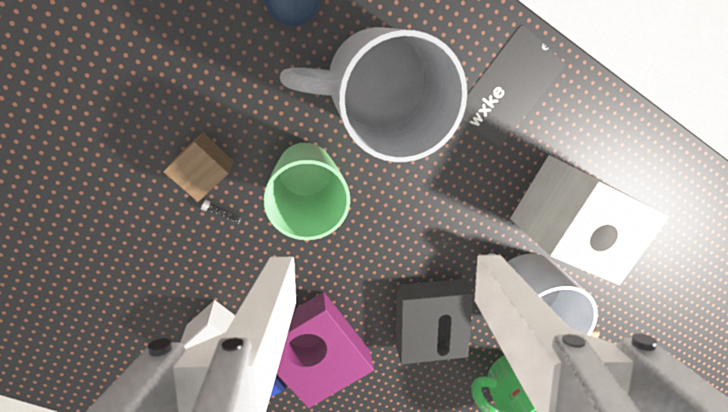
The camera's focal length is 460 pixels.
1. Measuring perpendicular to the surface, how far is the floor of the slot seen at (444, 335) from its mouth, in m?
0.019
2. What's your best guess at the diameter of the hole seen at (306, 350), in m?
0.038
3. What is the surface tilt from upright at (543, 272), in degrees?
1
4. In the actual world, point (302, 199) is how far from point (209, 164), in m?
0.080
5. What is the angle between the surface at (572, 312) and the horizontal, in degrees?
89
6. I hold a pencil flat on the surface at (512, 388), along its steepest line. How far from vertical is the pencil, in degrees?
5
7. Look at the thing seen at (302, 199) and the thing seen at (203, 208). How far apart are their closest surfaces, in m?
0.046
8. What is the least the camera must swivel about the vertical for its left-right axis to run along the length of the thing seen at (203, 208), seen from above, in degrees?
31
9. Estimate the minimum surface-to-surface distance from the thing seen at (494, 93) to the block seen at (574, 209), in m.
0.044
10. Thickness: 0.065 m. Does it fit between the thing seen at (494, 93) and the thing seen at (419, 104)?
No.
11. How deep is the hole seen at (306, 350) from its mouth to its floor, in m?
0.028
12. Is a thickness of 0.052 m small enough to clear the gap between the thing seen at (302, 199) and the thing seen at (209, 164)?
No.
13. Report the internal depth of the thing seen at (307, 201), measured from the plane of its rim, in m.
0.069
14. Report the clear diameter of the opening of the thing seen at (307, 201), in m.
0.055
